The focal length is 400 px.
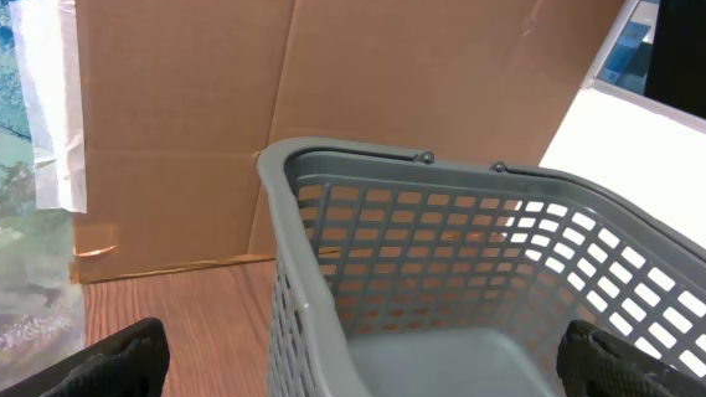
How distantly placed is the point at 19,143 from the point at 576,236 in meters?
0.630

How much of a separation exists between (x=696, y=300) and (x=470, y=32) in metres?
0.407

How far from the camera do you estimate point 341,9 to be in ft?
1.497

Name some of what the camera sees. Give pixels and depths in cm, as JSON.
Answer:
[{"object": "grey basket", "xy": [287, 225], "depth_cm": 23.3}]

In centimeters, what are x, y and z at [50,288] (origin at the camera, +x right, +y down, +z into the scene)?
(-36.9, 11.0, 49.3)

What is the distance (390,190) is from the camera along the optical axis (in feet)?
1.273

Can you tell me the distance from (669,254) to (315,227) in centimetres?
35.7

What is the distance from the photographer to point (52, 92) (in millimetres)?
396

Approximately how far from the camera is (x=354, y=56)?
495 mm

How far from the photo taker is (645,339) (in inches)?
16.24

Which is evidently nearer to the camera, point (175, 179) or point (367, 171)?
point (367, 171)

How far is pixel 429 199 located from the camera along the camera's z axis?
43.1 cm

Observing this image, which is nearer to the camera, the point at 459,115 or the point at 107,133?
the point at 107,133

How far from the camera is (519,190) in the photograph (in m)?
0.451

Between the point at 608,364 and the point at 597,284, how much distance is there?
458 mm

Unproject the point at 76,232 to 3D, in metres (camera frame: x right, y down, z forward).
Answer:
(-0.322, 0.040, 0.471)

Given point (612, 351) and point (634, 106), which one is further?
point (634, 106)

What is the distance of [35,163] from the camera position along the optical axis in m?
0.432
